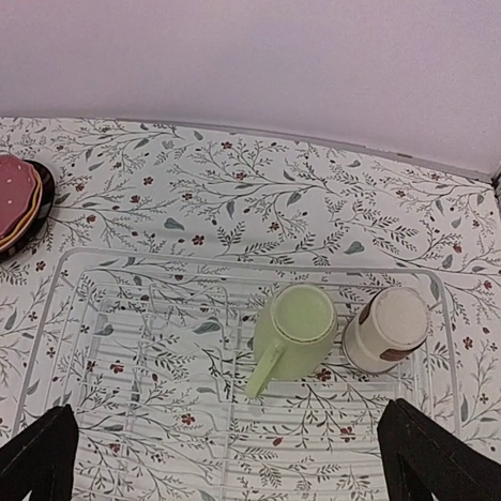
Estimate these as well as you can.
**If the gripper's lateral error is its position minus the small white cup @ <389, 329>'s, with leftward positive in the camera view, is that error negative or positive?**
positive

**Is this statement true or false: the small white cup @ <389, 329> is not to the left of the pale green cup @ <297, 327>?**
true

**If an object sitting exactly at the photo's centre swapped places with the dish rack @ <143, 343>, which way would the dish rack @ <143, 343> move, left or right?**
right

